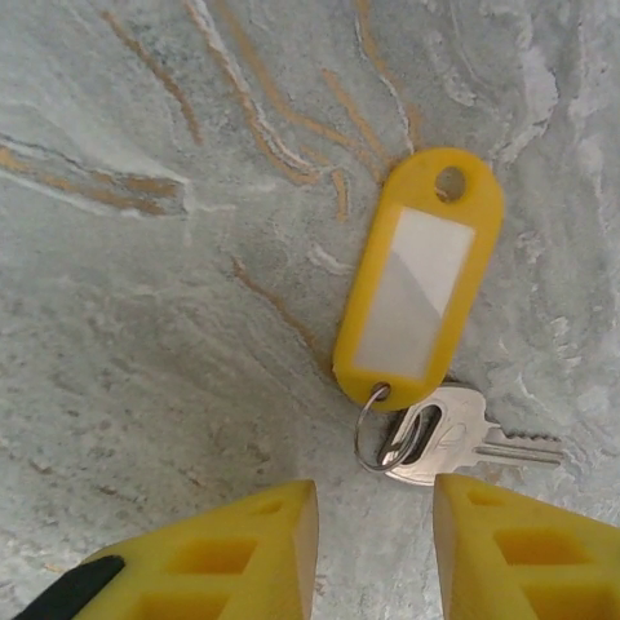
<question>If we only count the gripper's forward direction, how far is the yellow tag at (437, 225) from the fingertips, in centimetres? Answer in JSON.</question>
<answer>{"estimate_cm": 1.6}</answer>
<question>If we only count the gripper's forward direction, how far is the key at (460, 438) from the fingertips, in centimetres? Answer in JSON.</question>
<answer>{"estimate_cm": 1.8}</answer>
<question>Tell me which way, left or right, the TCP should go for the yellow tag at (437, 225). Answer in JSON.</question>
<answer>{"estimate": "right"}</answer>
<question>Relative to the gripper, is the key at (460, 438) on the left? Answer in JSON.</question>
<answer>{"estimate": false}</answer>
